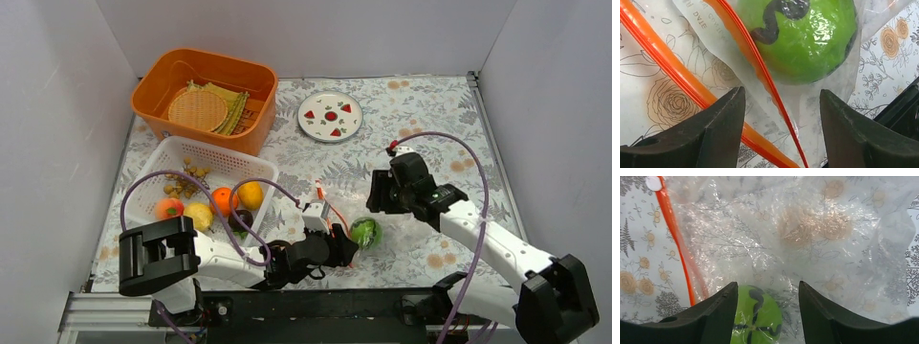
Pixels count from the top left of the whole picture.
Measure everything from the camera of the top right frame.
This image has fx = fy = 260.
Q1. How far should I advance the hand so its fingertips are level with the green ball at pixel [799, 21]?
A1. 3.4 cm

Q2. Is my end effector aligned on the green ball at pixel [799, 21] inside 4 cm?
[A] No [B] Yes
A2. B

